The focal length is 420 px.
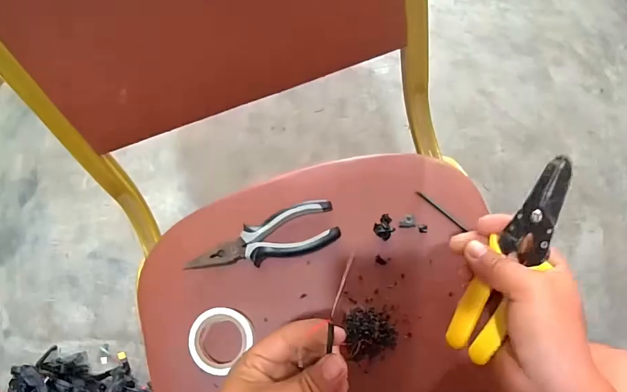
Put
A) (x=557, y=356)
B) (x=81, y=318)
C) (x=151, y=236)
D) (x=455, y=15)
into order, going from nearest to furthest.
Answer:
(x=557, y=356) → (x=151, y=236) → (x=81, y=318) → (x=455, y=15)

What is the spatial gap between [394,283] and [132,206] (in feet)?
1.057

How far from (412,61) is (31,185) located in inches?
44.32

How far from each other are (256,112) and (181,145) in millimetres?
196

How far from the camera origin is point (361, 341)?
1.219ft

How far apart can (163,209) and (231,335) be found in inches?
24.05

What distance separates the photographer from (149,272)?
0.431m

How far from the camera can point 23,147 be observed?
3.628 ft

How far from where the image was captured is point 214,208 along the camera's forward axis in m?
0.438

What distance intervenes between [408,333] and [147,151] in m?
0.828

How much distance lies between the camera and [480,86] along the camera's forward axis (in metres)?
0.974

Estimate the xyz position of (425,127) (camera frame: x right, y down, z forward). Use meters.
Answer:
(0.133, -0.085, 0.493)

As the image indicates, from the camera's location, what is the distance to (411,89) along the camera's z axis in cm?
46.0

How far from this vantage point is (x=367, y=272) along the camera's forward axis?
403 mm

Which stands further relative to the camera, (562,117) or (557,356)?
(562,117)

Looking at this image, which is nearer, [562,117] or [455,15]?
[562,117]

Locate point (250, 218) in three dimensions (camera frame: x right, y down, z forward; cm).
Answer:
(-6.4, 2.2, 42.2)

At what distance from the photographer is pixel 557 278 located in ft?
0.777

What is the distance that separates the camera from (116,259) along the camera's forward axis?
91.8 cm

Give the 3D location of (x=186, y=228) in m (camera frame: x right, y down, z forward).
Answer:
(-0.135, 0.032, 0.435)

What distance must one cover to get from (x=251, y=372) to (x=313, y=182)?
218 millimetres

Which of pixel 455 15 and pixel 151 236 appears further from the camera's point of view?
pixel 455 15

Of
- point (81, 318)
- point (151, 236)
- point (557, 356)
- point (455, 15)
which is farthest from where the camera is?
point (455, 15)
